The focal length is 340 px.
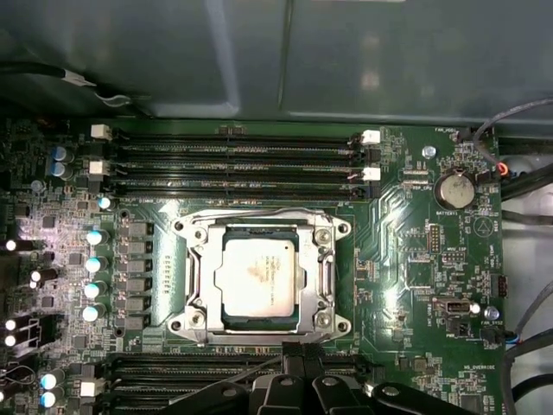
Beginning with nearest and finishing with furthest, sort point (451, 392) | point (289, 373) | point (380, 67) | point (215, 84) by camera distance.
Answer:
point (289, 373) → point (380, 67) → point (215, 84) → point (451, 392)

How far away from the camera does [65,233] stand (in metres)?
0.194

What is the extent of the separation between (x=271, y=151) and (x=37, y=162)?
137mm

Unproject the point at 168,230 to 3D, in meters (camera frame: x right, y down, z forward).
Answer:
(-0.062, 0.010, 0.196)

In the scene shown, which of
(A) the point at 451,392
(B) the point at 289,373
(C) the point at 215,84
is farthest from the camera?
(A) the point at 451,392

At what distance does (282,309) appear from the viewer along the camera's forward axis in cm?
18.7

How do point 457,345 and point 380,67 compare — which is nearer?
point 380,67

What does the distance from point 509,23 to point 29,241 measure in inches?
9.66

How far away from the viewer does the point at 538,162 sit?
0.725ft

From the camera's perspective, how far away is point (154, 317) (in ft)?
0.630

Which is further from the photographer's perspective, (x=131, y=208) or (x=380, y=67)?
(x=131, y=208)

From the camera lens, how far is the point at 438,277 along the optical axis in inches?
7.83

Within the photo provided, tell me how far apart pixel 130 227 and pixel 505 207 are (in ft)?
0.759

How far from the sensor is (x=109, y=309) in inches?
7.55

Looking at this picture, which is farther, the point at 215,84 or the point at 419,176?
the point at 419,176

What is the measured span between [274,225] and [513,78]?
0.133m

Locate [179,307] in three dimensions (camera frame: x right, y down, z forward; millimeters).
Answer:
(-55, 54, 193)

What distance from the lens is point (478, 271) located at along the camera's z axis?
0.656 feet

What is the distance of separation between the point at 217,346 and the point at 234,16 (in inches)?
6.38

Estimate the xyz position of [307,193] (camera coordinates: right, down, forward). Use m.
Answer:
(0.018, -0.011, 0.196)

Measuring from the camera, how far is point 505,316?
8.36 inches

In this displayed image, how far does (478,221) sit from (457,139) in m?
0.051

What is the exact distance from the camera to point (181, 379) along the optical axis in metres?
0.187
